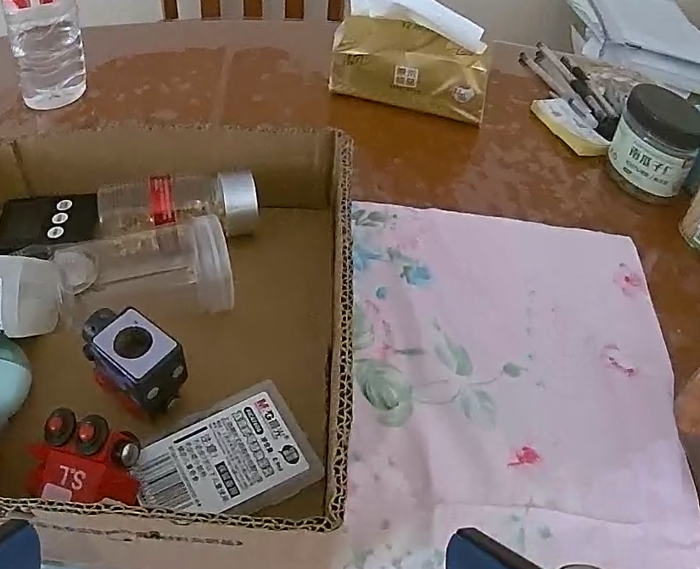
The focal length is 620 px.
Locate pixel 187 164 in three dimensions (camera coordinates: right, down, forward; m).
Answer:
(-0.098, -0.076, 0.377)

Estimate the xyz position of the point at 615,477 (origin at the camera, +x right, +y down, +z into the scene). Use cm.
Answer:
(14.9, 9.9, 31.3)

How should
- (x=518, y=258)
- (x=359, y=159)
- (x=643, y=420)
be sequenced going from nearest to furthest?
(x=643, y=420), (x=518, y=258), (x=359, y=159)

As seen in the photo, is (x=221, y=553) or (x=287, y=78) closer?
(x=221, y=553)

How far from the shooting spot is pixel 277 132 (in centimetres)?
36.9

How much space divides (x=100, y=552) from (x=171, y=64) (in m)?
0.464

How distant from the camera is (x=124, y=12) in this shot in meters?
1.205

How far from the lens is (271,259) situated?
0.375m

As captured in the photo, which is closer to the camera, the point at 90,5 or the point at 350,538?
the point at 350,538

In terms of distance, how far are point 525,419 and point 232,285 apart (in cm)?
17.3

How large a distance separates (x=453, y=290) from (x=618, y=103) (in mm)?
314

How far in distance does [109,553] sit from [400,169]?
339mm

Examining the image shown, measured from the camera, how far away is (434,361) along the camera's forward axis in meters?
0.351

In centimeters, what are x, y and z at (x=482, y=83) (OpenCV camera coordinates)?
(11.0, -16.4, 48.9)

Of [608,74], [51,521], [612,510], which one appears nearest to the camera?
[51,521]

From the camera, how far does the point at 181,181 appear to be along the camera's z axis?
34.9 centimetres

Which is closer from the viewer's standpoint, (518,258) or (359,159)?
(518,258)

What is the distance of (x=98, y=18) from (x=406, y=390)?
1.212 metres

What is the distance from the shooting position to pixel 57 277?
11.51 inches

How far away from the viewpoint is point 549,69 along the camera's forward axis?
1.964 ft

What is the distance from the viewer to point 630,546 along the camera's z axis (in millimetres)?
287

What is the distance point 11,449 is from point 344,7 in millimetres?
1106

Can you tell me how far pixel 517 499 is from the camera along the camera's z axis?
0.985 ft
